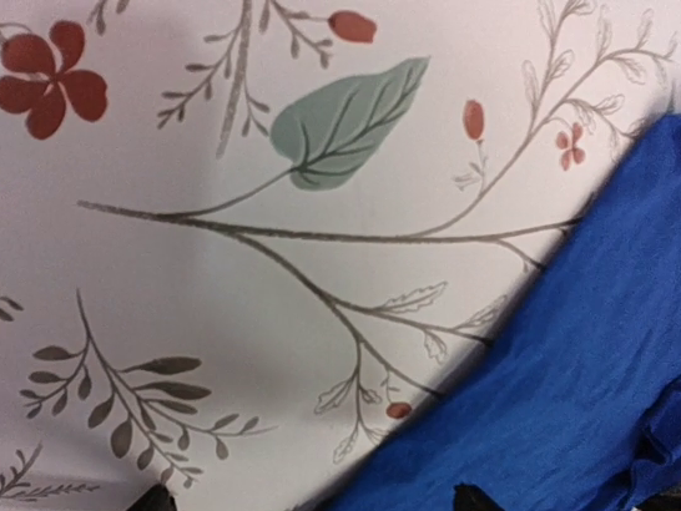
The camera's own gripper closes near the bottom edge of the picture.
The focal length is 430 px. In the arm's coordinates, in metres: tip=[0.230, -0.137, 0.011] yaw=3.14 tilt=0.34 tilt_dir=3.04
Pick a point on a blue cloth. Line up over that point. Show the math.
Blue cloth: at (583, 416)
Spot straight below the gripper: (298, 473)
Offset right in the picture ≈ 0.117 m
Offset up in the picture ≈ -0.022 m, after correcting for the viewing angle (in raw pixels, the point is above the landing spot)
Picture right, in the arm's axes = (cos(yaw), sin(yaw)) = (cos(3.14), sin(3.14)) = (-1.000, 0.002)
Picture up, in the arm's axes = (-sin(yaw), cos(yaw)) = (-0.002, -1.000)
Move = offset right × picture right + offset up × picture up = 0.117 × (-1.000, 0.002) + (-0.022) × (-0.002, -1.000) = (-0.117, 0.022) m
Target = tip + move = (0.230, -0.137) + (-0.117, 0.022) = (0.113, -0.115) m
Distance to move = √((-0.117)² + 0.022²) = 0.119 m
Lined up before the move (within 0.02 m)? 0.119 ≥ 0.02, so no
